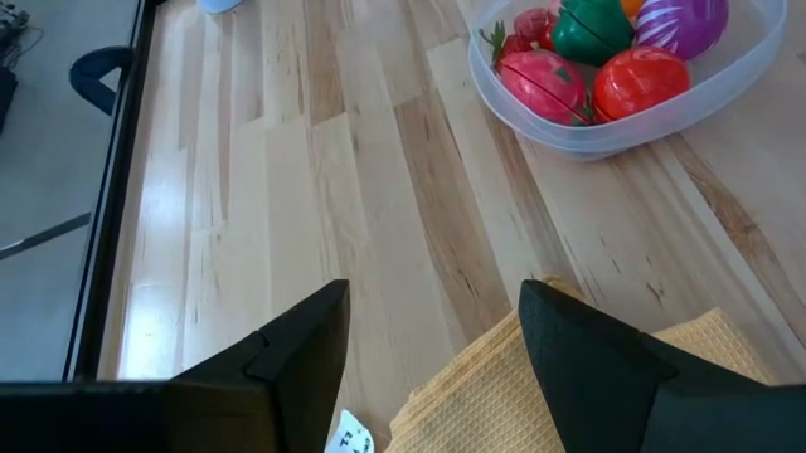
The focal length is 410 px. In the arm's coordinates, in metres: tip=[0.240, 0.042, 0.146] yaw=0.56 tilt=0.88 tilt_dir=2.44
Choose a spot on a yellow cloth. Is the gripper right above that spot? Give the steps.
Yellow cloth: at (476, 410)
Going straight down, the gripper lands at: (510, 367)
Gap right in the picture ≈ -0.020 m
Gap up in the picture ≈ -0.019 m
Picture right, in the arm's axes = (cos(yaw), sin(yaw)) = (cos(0.56), sin(0.56)) = (0.847, 0.531)
Picture up, in the arm's axes = (-sin(yaw), cos(yaw)) = (-0.531, 0.847)
Move = gap right × picture right + gap up × picture up = -0.020 × (0.847, 0.531) + (-0.019) × (-0.531, 0.847) = (-0.007, -0.027) m
Goal = tip + move = (0.240, 0.042) + (-0.007, -0.027) = (0.233, 0.015) m
Distance to move = √((-0.007)² + (-0.027)²) = 0.028 m
Lined up (within 0.02 m)? 0.028 ≥ 0.02, so no
